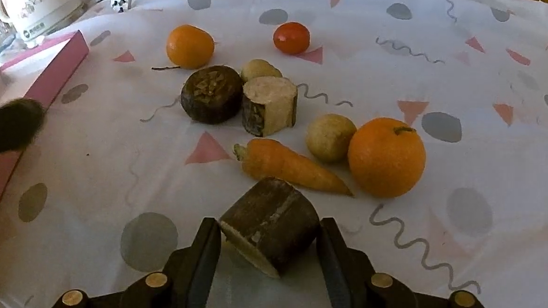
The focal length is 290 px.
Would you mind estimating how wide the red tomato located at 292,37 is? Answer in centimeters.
3.1
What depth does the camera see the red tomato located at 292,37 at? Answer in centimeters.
22.2
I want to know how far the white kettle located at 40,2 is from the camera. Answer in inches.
13.2
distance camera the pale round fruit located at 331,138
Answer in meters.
0.144
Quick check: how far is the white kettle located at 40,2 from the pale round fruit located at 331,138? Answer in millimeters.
531
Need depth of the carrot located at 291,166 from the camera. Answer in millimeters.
141
